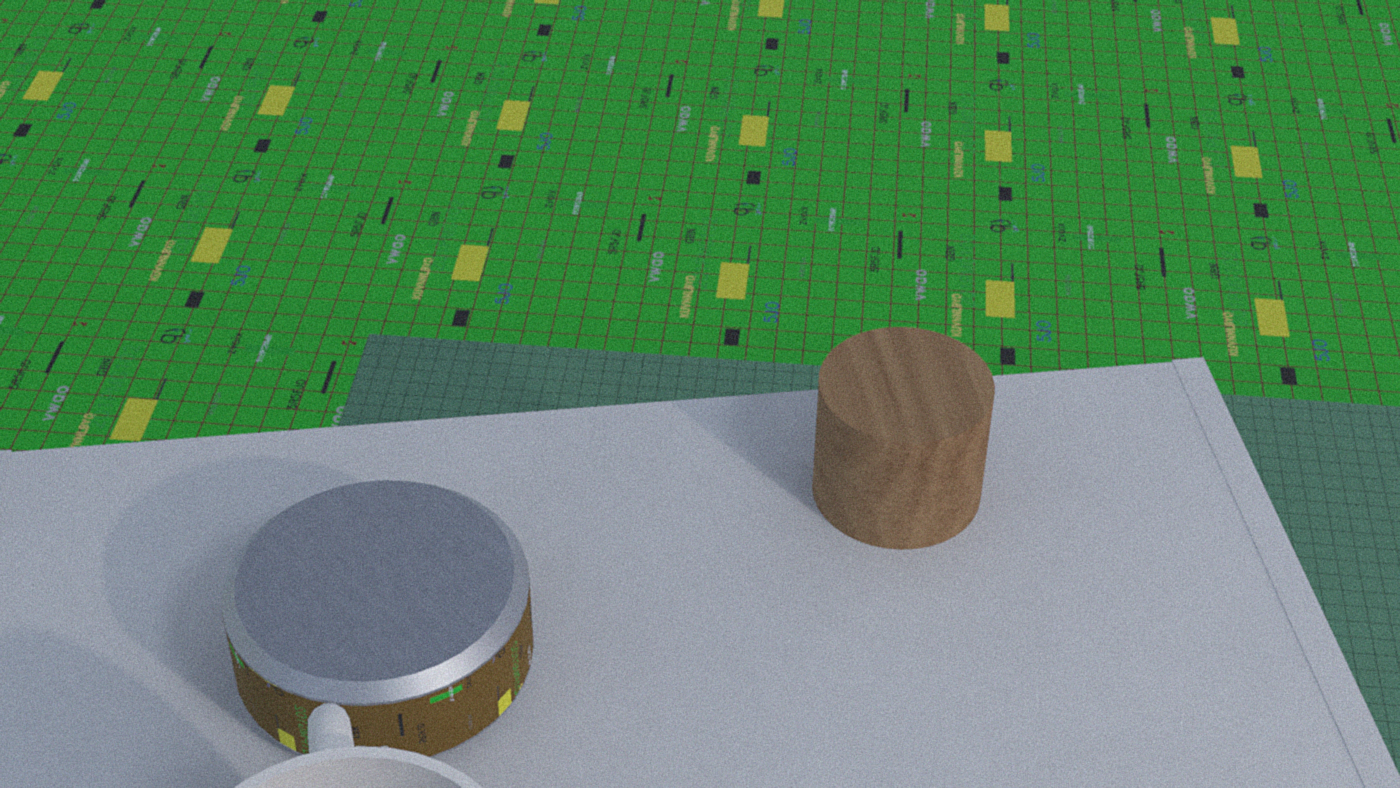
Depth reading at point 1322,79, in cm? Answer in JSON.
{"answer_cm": 260.1}

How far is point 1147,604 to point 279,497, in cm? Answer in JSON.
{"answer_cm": 26.7}

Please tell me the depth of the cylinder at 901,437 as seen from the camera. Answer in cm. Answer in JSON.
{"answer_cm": 62.0}

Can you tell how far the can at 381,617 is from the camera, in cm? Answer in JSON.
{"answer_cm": 57.8}

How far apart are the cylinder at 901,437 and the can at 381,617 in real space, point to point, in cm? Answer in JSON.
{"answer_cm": 15.9}

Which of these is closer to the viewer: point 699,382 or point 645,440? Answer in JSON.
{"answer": "point 645,440"}

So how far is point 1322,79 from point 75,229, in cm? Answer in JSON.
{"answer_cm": 148.8}

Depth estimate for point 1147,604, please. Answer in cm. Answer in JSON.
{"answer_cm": 63.2}

